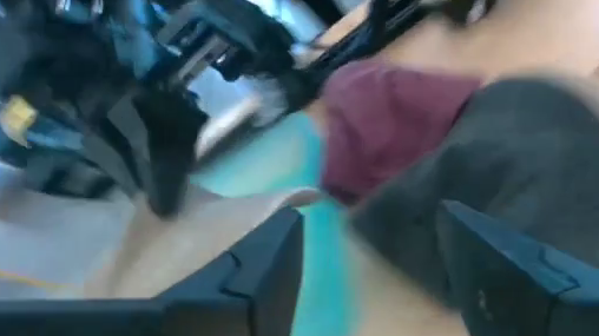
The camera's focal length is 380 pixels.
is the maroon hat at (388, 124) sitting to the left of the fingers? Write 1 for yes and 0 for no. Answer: 0
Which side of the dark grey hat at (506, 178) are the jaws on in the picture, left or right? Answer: left
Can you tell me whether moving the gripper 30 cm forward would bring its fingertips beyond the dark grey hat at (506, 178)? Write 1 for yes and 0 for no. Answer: 1
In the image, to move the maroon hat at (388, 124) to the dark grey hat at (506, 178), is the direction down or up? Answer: down
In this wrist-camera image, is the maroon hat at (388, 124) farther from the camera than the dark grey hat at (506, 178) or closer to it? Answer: farther
